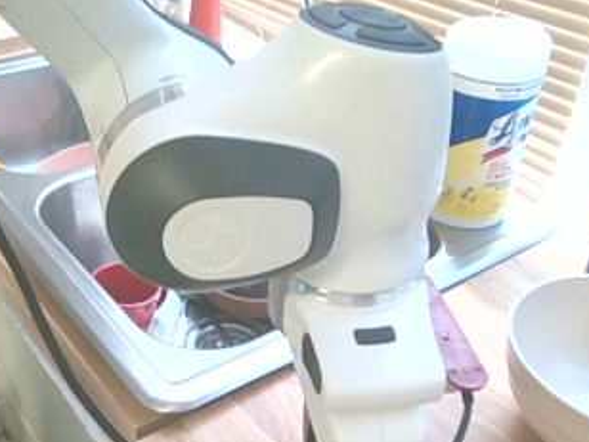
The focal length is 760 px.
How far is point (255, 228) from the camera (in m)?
0.342
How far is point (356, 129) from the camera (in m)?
0.341
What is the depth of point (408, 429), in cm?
38.8
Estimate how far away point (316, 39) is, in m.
0.336
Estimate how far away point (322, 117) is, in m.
0.339
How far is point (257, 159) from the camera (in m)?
0.332
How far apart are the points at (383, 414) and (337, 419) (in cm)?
2.4
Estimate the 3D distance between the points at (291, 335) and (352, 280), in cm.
5.1
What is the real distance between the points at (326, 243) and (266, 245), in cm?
3.2
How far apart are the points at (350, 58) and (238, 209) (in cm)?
8.1
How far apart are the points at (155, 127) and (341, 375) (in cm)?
15.3
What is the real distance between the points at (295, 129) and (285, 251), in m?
0.056
